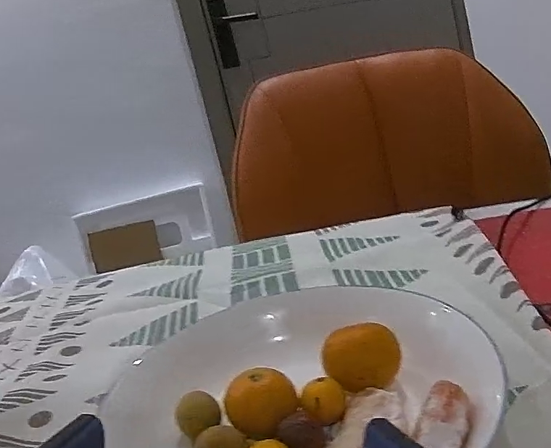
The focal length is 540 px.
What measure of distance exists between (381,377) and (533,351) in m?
0.088

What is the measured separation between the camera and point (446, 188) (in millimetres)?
802

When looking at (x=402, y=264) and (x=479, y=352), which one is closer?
(x=479, y=352)

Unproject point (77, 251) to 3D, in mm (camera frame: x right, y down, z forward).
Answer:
(-704, 89, 1840)

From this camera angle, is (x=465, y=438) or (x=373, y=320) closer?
(x=465, y=438)

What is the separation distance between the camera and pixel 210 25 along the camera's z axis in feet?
5.337

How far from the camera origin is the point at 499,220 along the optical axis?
0.505 meters

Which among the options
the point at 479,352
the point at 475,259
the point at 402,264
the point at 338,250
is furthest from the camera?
the point at 338,250

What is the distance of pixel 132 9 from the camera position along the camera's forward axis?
1.602 metres

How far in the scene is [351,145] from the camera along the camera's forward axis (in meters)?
0.797

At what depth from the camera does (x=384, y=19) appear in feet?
5.320

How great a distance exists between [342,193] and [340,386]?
1.744 ft

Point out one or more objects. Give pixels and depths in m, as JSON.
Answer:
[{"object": "dark purple fruit", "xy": [301, 433], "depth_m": 0.241}, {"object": "white plate", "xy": [455, 324], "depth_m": 0.278}]

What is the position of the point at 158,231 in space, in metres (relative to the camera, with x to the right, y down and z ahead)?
(-0.392, 0.022, 1.793)

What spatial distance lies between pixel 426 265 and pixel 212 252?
0.231 m

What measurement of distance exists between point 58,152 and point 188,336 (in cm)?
159.6

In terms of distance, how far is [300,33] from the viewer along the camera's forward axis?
1.637 metres

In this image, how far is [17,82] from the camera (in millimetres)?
1658
